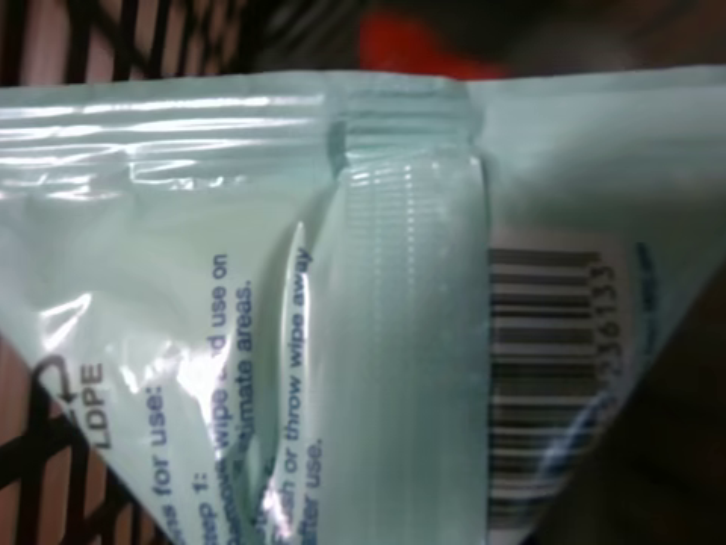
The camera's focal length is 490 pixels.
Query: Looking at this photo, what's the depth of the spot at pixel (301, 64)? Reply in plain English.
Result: Measured from the camera, the spot at pixel (301, 64) is 0.266 metres away.
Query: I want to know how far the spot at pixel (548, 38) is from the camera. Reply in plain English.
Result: The distance between the lens and the spot at pixel (548, 38) is 0.277 metres.
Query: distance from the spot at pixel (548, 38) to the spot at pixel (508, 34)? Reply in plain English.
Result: distance from the spot at pixel (548, 38) to the spot at pixel (508, 34) is roughly 0.022 metres
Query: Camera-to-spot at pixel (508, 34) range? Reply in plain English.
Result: The distance between the lens and the spot at pixel (508, 34) is 0.278 metres.
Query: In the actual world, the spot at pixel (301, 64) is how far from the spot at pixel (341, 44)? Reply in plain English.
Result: The Euclidean distance from the spot at pixel (301, 64) to the spot at pixel (341, 44) measures 0.025 metres.
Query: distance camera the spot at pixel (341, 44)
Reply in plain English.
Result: The spot at pixel (341, 44) appears at a camera distance of 0.269 metres.
